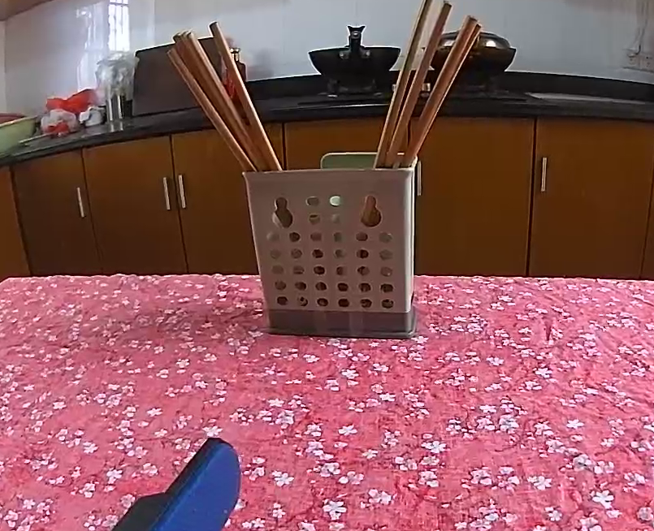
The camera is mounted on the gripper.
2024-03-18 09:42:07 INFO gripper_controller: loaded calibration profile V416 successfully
What's the z-distance of the point at (x=99, y=507) from the camera? Tell me briefly.

Roughly 10.2 inches from the viewpoint.

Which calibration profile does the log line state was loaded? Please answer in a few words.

Profile V416

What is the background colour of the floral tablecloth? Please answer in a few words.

Pinkish red

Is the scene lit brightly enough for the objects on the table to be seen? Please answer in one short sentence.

Yes, the scene is lit well enough for the objects on the table to be seen.

please estimate depth for the chopsticks at pixel (x=223, y=96)
Tell me briefly.

13.9 inches, roughly.

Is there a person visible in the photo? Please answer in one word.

No

